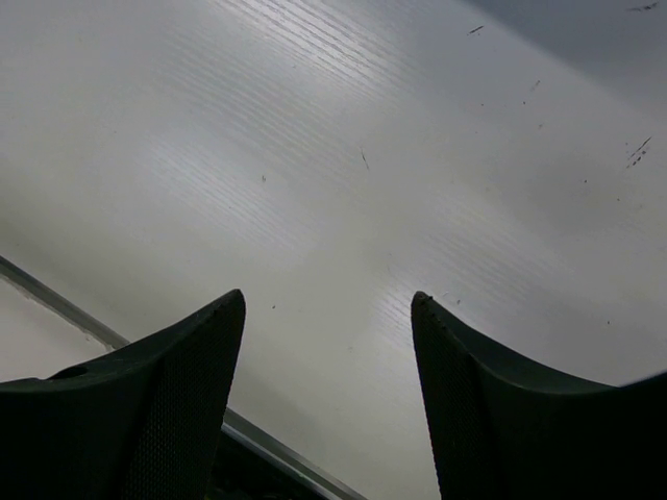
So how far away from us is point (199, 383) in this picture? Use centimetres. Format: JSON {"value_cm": 10.3}
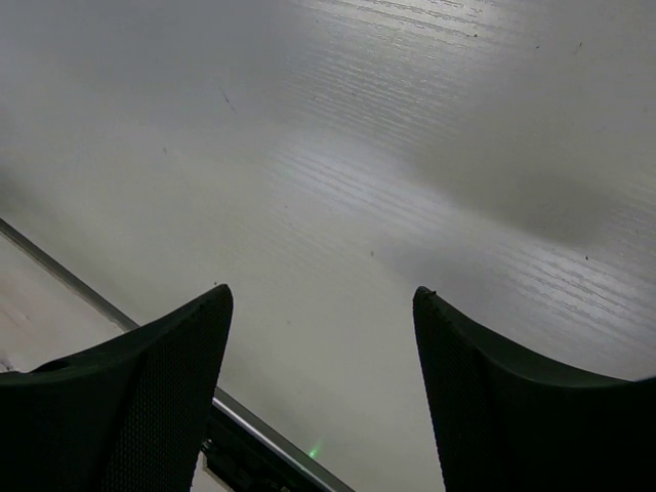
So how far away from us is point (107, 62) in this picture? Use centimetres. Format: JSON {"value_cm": 26.3}
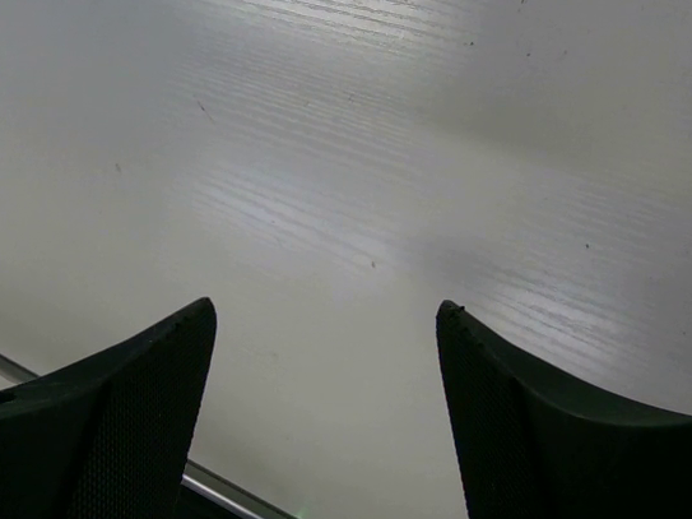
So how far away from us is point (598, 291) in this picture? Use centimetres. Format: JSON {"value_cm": 21.3}
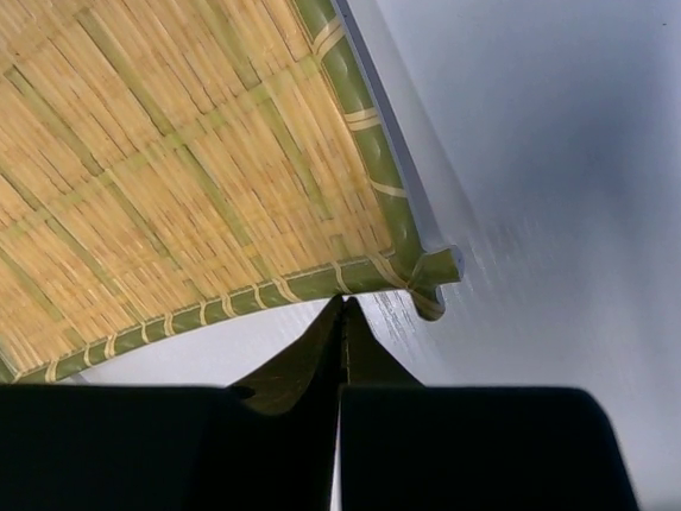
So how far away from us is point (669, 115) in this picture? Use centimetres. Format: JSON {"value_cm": 10.8}
